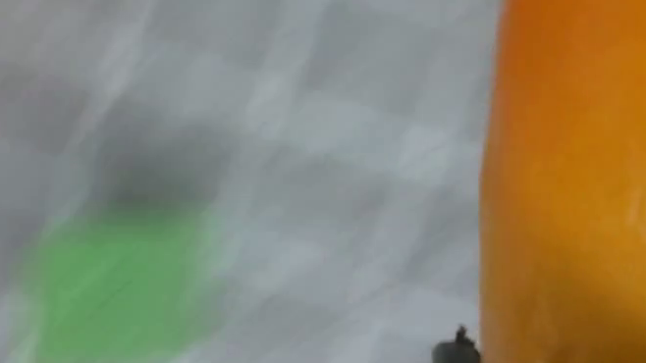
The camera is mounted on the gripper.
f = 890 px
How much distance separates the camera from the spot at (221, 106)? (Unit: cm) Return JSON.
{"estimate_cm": 26.0}
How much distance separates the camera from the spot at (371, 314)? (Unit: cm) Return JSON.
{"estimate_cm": 25.1}
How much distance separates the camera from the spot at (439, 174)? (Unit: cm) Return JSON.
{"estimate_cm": 24.8}
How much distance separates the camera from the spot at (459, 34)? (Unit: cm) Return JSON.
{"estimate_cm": 24.7}
